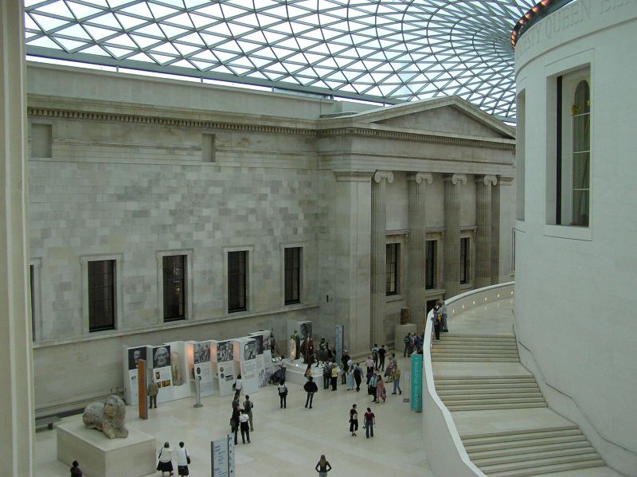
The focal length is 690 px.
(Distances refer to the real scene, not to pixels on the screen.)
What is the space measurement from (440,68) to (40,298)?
114ft

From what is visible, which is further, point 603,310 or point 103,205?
point 103,205

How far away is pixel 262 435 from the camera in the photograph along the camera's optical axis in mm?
23188

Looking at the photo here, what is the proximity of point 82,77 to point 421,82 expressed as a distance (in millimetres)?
30383

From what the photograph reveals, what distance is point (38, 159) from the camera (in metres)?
25.8

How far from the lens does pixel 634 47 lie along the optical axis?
18.1 m

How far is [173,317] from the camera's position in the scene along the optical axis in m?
30.3

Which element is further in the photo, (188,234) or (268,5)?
(268,5)

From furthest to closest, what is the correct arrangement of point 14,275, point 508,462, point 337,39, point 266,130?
point 337,39, point 266,130, point 508,462, point 14,275

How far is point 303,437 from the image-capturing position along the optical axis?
2297cm

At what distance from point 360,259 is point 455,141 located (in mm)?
10476

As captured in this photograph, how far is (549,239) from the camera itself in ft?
73.9

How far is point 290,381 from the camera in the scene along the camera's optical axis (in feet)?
99.5

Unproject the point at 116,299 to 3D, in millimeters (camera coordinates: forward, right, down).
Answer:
(28016, -8177, 2452)

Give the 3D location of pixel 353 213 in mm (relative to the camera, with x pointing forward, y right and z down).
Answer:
(34688, 1777, -1278)

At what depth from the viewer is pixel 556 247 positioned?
21984 mm

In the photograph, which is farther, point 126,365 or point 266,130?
point 266,130

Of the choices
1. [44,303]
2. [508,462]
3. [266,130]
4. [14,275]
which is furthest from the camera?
[266,130]

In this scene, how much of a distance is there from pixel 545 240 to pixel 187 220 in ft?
49.6

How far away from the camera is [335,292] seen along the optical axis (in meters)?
35.1

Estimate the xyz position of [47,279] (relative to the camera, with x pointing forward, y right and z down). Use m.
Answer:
(25.94, -10.17, 1.52)

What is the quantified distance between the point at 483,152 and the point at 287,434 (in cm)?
2573

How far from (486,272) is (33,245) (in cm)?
2825
